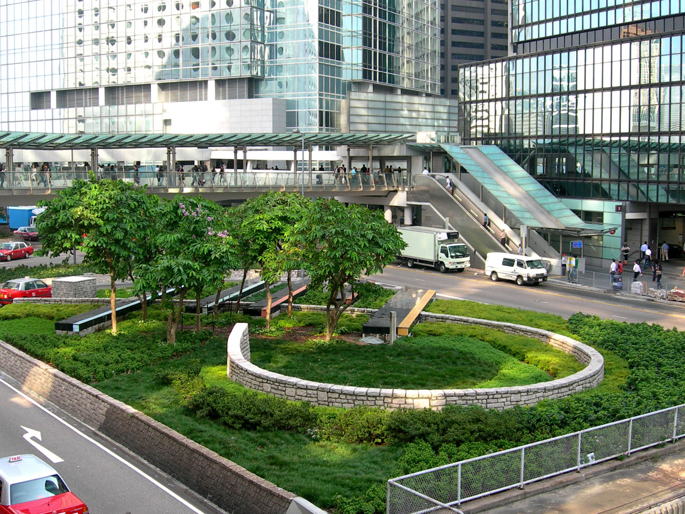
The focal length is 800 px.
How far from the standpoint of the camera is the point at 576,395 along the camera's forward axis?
23992 millimetres

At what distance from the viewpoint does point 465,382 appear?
25474mm

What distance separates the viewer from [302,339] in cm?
3122

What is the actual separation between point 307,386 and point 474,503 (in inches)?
304

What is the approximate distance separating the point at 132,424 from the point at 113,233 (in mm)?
11788

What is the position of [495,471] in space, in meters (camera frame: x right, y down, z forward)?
(3.16, 4.44, 16.69)

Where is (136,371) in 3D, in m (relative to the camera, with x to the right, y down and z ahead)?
(-7.14, 3.98, 27.55)

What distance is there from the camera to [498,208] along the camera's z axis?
6230 cm

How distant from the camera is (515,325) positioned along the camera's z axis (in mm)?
32951

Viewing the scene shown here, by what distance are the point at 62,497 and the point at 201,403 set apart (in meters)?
6.54

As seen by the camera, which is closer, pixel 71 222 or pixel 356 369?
pixel 356 369

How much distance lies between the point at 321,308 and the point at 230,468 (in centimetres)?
1984

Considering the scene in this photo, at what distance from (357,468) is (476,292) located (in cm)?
2917

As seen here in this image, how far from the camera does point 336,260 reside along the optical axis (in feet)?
94.6

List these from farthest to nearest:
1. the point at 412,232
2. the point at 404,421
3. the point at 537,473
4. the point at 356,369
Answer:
the point at 412,232, the point at 356,369, the point at 404,421, the point at 537,473

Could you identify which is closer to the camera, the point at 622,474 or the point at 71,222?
the point at 622,474

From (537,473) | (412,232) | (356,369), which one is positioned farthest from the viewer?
(412,232)

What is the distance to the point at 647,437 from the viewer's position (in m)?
20.0

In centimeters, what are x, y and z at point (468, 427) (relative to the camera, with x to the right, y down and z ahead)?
(319, 431, 2041)

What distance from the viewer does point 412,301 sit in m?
36.1

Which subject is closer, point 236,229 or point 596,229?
point 236,229

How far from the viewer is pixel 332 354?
2843 cm

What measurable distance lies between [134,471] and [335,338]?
1248 cm
